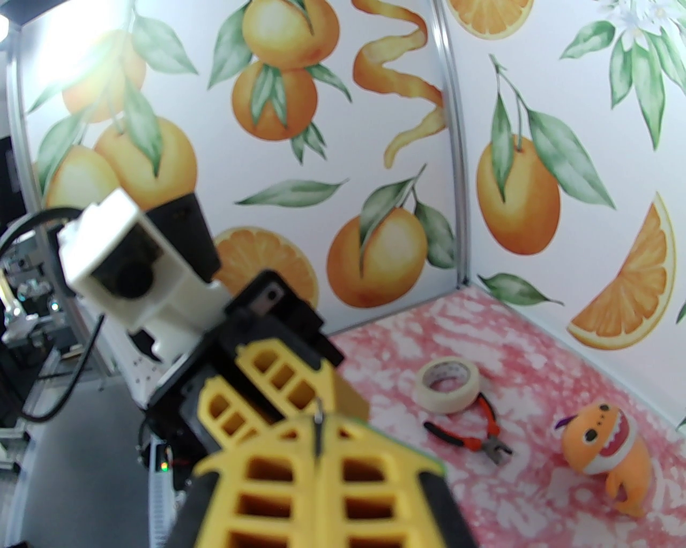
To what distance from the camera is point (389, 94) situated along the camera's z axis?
0.754 meters

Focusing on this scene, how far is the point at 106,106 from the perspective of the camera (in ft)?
1.929

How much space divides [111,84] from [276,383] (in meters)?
0.737

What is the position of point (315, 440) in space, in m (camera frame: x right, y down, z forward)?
(-0.001, 0.039, 0.071)

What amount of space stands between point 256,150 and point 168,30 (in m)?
0.345

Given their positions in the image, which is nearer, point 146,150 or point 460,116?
point 146,150

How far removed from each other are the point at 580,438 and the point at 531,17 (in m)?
0.720

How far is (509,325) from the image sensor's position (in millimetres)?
710

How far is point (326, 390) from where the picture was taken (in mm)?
120

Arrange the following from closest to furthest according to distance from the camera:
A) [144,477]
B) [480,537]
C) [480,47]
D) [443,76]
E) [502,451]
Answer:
1. [480,537]
2. [502,451]
3. [144,477]
4. [480,47]
5. [443,76]

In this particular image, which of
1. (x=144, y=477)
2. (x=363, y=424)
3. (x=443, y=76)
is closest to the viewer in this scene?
(x=363, y=424)

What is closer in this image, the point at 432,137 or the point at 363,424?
the point at 363,424

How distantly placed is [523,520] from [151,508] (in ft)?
1.831

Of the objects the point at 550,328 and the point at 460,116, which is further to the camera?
the point at 460,116

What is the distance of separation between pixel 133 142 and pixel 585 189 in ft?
2.916

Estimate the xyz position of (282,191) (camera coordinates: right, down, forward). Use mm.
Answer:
(-85, -145, 764)

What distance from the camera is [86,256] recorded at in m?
0.108

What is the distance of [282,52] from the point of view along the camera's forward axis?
658mm

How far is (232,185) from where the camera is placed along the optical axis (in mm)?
728

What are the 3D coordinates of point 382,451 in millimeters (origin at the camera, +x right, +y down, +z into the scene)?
(12, 39, 64)

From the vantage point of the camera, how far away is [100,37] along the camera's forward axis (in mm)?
523

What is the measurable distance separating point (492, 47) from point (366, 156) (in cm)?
40.2

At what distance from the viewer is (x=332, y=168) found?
77.8 centimetres
